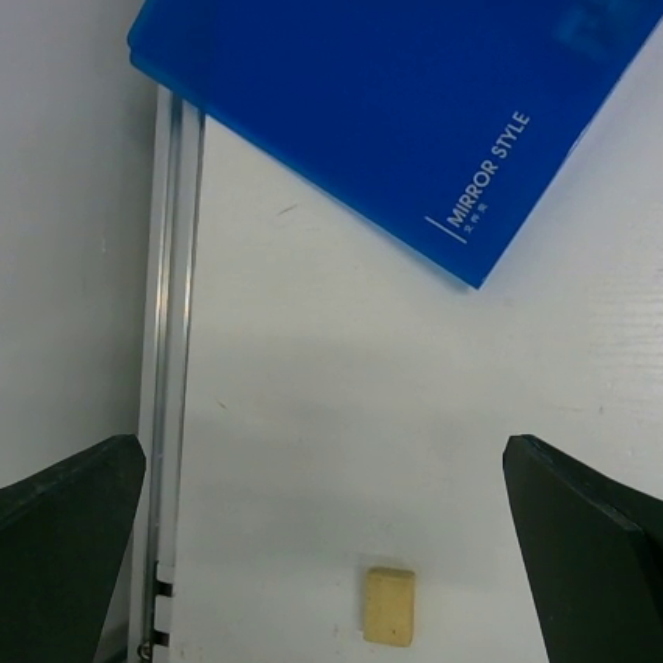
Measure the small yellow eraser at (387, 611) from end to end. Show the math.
Physical size ~ 3.5 cm
Endpoints: (386, 644), (389, 567)
Apparent size = sqrt((389 - 386)**2 + (644 - 567)**2) = 77 px
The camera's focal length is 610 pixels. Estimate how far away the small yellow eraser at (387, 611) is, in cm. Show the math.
Distance = focal length * physical size / apparent size = 610 * 3.5 / 77 = 27.7 cm
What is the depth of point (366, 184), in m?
0.277
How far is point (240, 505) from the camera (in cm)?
31.3
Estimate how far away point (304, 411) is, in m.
0.301
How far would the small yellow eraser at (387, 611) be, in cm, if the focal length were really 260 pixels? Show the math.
Distance = focal length * physical size / apparent size = 260 * 3.5 / 77 = 11.8 cm
